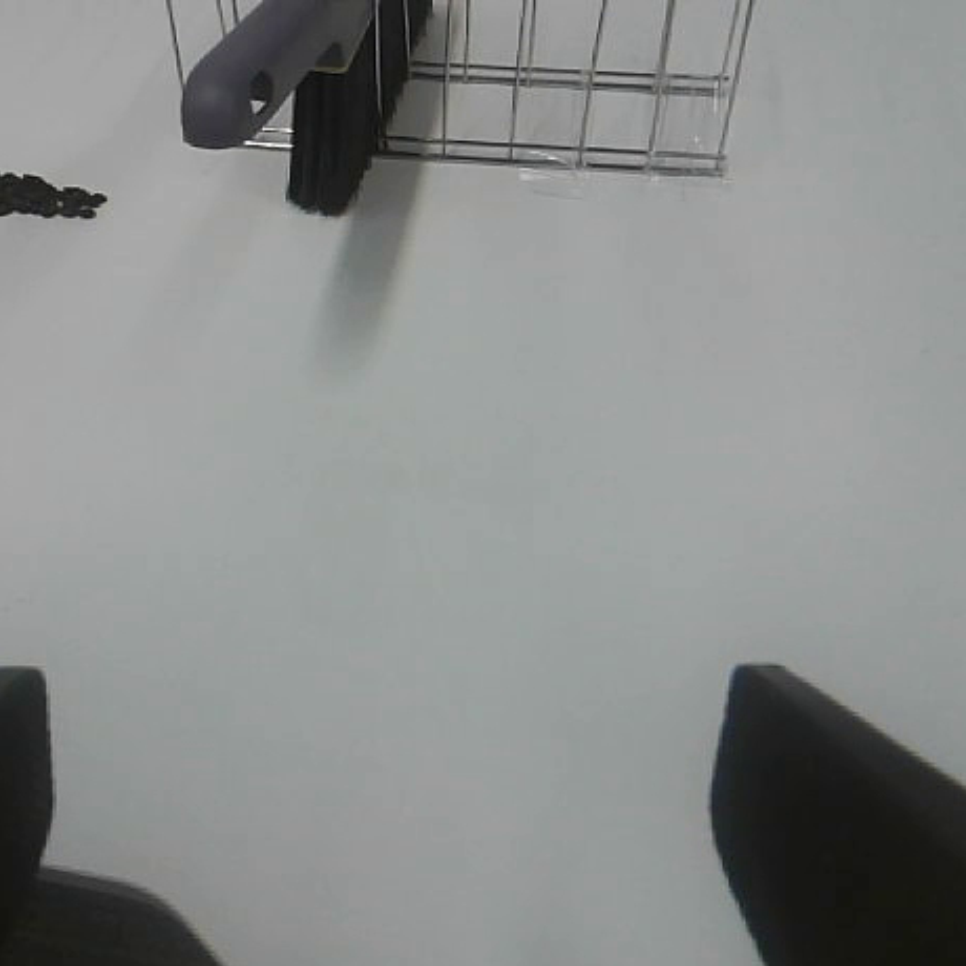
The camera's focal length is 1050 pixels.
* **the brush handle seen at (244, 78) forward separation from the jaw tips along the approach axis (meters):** 0.31
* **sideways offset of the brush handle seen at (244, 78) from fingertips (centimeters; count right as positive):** -4
